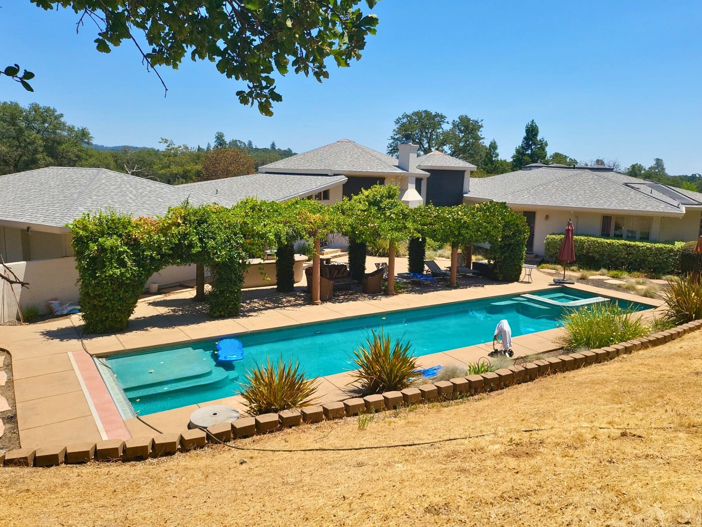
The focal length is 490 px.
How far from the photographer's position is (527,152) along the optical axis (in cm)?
7245

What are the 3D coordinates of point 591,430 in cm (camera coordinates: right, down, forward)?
(285, 197, 585)

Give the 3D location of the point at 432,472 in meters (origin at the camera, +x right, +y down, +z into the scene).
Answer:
(0.83, 2.11, 4.99)

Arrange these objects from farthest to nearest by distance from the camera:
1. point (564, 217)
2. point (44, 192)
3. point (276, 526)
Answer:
point (564, 217), point (44, 192), point (276, 526)

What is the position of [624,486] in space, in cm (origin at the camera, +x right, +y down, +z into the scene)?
(238, 194, 430)

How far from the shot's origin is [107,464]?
19.5 feet

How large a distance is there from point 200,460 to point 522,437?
3880 mm

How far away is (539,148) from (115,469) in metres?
75.8

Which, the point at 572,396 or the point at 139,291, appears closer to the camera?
the point at 572,396

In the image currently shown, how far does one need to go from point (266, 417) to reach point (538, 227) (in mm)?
23518

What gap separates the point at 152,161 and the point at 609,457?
238ft

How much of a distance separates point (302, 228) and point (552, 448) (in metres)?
11.5

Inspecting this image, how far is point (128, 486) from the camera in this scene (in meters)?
5.12

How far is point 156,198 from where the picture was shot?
63.3 ft

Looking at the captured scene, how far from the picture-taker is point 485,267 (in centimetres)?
2160

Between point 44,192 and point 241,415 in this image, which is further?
point 44,192

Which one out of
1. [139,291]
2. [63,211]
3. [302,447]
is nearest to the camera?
[302,447]

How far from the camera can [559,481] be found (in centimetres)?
454

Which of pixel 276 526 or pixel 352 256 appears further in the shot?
pixel 352 256

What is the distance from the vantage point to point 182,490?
4964 mm

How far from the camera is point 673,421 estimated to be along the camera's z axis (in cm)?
593

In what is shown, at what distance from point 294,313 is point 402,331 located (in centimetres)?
334

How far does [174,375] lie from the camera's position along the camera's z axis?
1045cm
